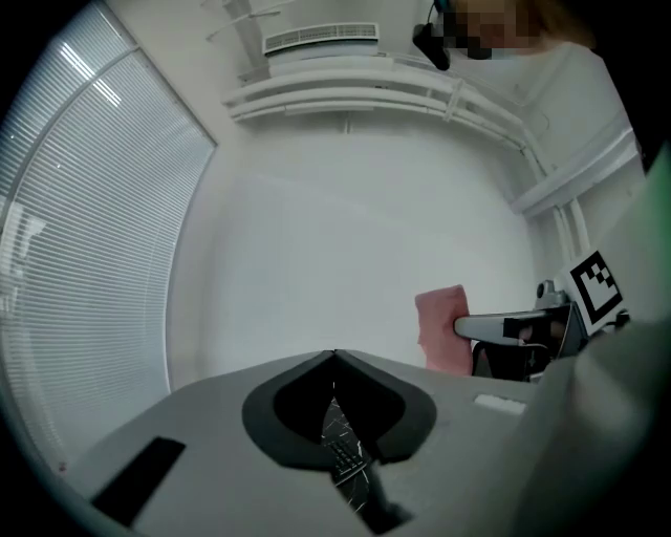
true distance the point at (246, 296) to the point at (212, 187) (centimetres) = 99.6
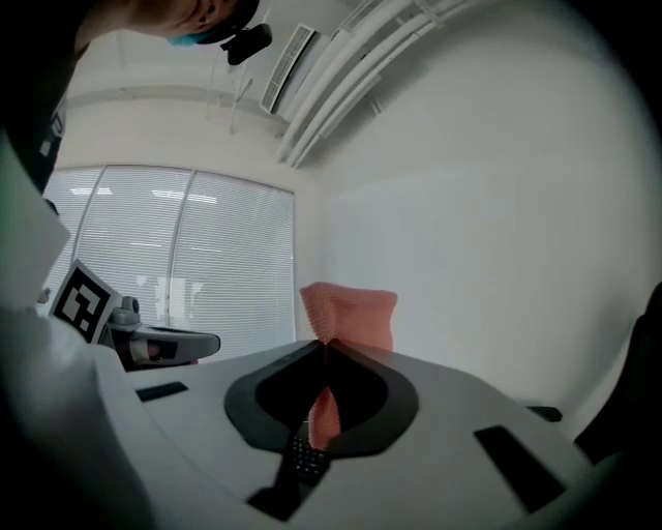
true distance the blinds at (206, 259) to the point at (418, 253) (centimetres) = 155.4
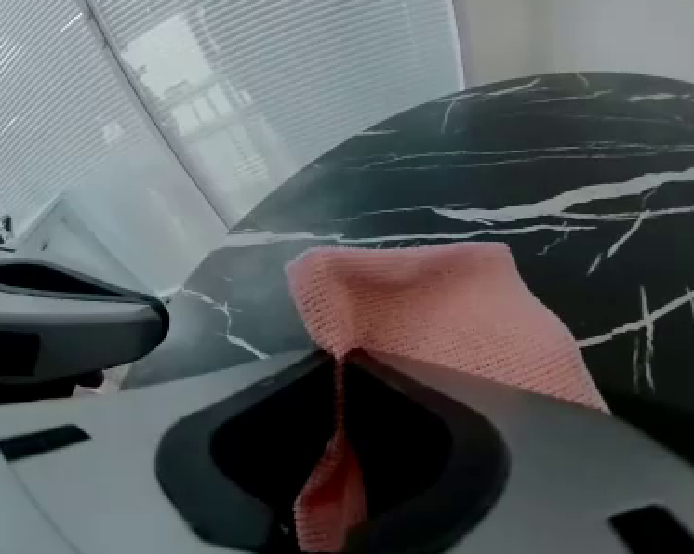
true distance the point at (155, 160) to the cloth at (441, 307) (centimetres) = 113.5
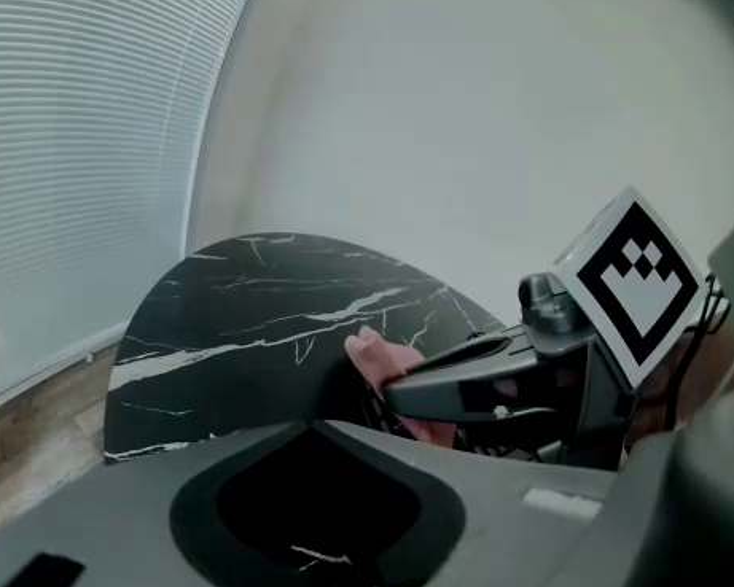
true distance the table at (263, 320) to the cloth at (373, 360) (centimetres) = 12.6
